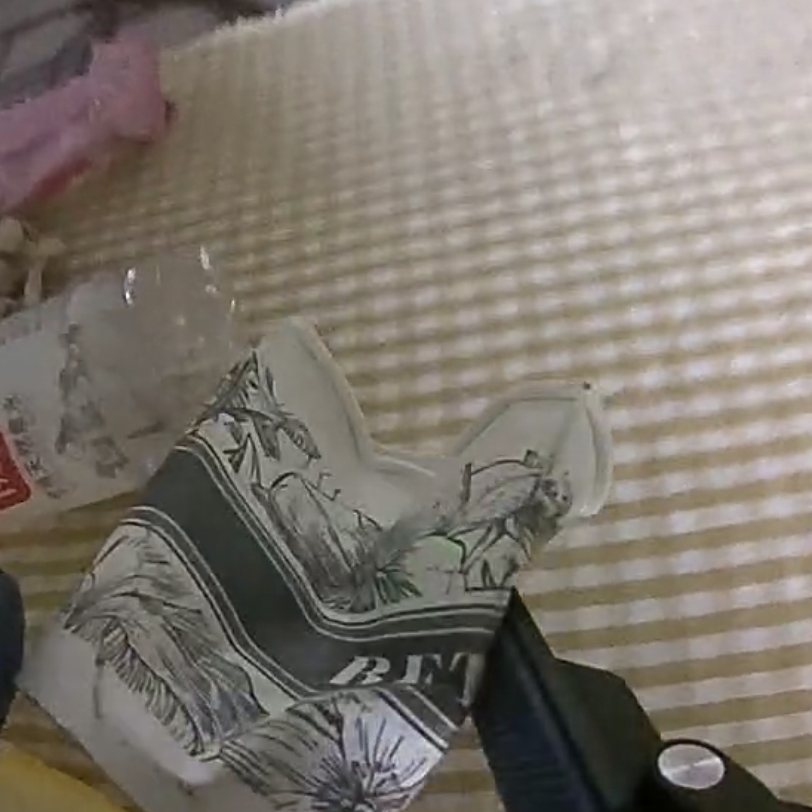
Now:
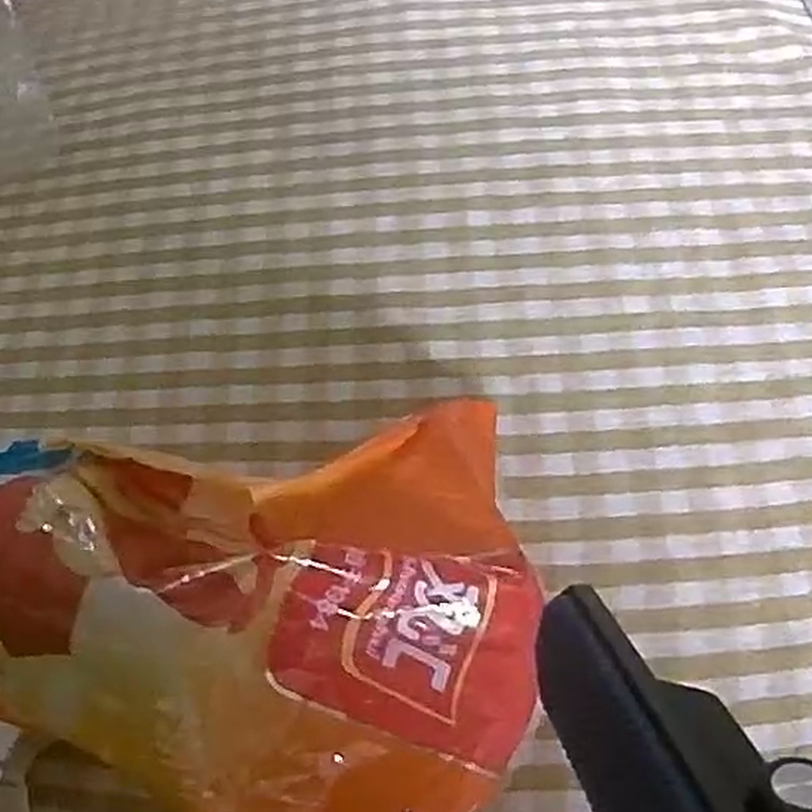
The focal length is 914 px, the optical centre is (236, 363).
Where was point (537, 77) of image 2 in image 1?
[766, 192]
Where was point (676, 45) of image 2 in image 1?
out of view
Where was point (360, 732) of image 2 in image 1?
out of view
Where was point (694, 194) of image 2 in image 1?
out of view
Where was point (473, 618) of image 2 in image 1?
out of view
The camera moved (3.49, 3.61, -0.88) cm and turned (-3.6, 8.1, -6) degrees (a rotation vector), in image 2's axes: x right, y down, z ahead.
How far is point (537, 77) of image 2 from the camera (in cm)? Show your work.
In image 1: (766, 192)
Lens distortion: too large to triangulate
Estimated depth ≈ 25.5 cm
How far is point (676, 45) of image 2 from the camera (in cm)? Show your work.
In image 1: out of view, so can't triangulate
Estimated depth ≈ 24.8 cm
